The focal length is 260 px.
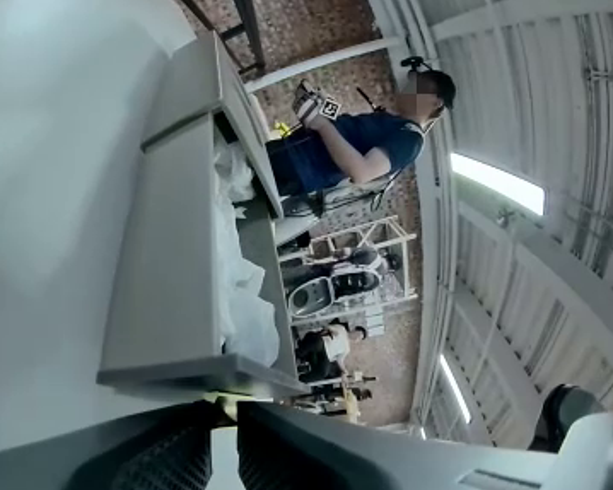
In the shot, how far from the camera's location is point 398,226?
3.469 m

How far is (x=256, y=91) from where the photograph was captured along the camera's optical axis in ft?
8.888

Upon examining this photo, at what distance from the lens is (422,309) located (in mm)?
4360

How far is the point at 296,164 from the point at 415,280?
3615mm

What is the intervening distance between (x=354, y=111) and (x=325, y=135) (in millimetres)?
2286

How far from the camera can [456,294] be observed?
3.868 meters

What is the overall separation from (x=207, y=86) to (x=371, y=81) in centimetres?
332.9

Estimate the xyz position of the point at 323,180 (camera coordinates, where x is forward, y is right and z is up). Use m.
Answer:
(1.159, 0.080, 0.283)

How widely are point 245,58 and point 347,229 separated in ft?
7.663

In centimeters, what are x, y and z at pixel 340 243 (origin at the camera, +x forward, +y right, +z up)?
(362.4, 46.6, 2.6)

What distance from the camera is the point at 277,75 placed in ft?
8.466

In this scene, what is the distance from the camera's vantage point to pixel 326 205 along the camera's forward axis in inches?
49.79

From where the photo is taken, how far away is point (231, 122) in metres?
0.139

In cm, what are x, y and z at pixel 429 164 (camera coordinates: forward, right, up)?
(332.5, 158.5, 102.1)

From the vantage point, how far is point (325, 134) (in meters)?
1.049

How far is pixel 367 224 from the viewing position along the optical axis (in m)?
3.565

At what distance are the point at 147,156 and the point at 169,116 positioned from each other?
30 mm
